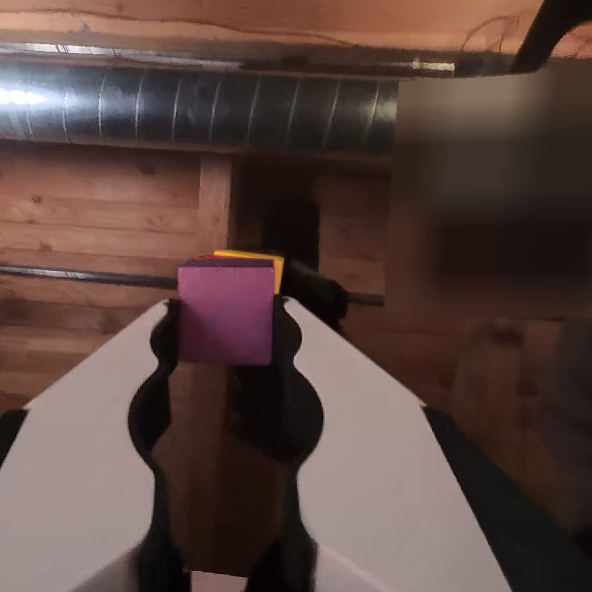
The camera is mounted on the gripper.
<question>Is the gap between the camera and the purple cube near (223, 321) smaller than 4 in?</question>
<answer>no</answer>
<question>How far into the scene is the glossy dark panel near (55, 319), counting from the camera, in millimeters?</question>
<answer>Somewhere near 219 mm.</answer>
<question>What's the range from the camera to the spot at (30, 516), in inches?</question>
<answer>The spot at (30, 516) sits about 2.6 in away.</answer>
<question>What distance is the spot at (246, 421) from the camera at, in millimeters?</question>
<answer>227 mm, roughly.</answer>
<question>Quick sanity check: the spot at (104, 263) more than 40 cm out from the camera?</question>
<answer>no</answer>
